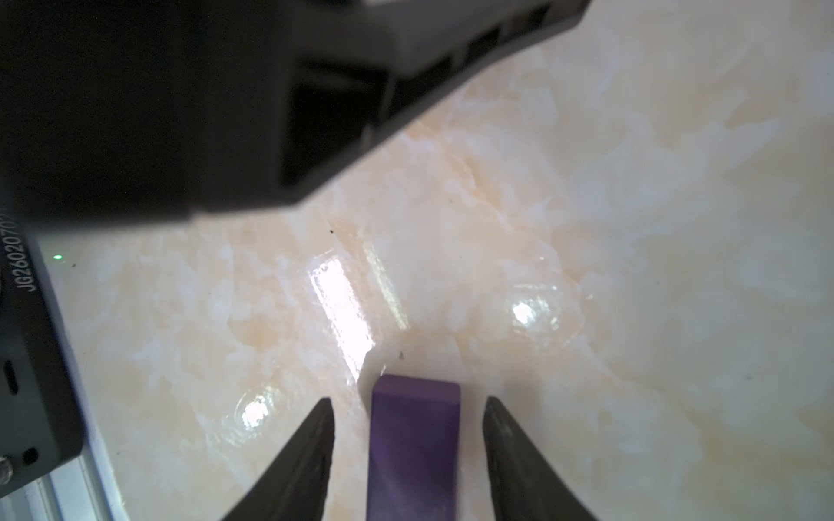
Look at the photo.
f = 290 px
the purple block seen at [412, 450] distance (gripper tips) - 9 mm
